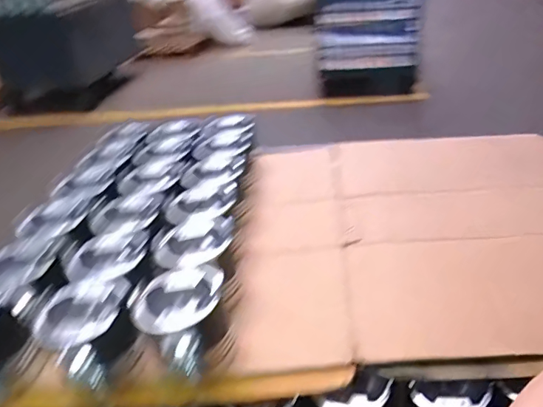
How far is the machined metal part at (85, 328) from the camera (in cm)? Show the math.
Opposite edges: (92, 279), (92, 390)
Physical size ≈ 13.3 cm
Apparent size = 390 − 279 = 111 px
Focal length ≈ 470 px
Distance from the camera = focal length × physical size / apparent size = 470 × 13.3 / 111 = 56.3 cm
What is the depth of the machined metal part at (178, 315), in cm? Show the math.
Opposite edges: (189, 268), (190, 379)
Physical size ≈ 13.4 cm
Apparent size = √((190 − 189)² + (379 − 268)²) = 111 px
Distance from the camera = focal length × physical size / apparent size = 470 × 13.4 / 111 = 56.7 cm
